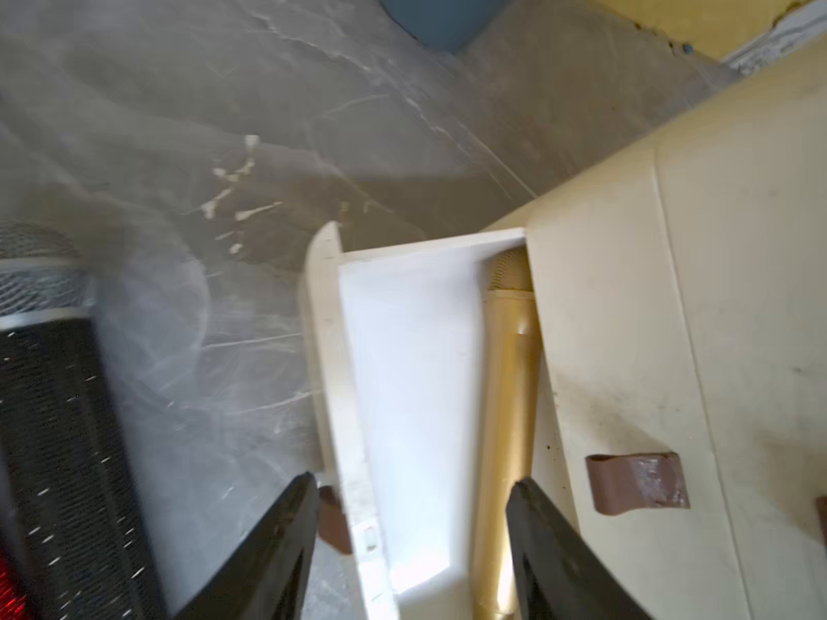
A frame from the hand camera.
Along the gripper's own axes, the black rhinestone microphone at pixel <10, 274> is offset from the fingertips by 6.3 in left, 1.3 in up and 2.6 in forward.
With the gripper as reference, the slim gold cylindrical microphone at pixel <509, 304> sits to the right.
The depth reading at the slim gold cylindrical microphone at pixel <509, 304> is 9.1 in.
